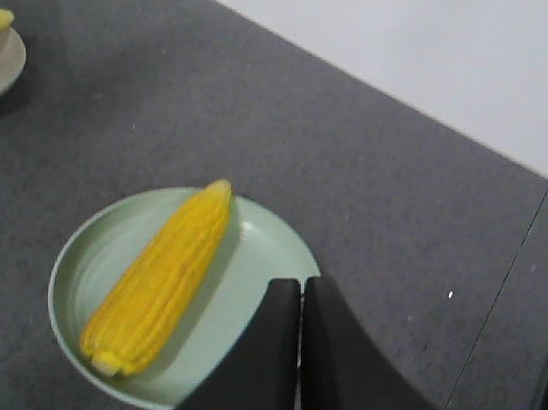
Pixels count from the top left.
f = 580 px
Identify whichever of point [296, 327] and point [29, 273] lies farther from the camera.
point [29, 273]
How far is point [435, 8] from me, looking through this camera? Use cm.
~62.8 cm
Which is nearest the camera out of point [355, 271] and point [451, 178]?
point [355, 271]
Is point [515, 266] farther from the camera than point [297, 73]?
no
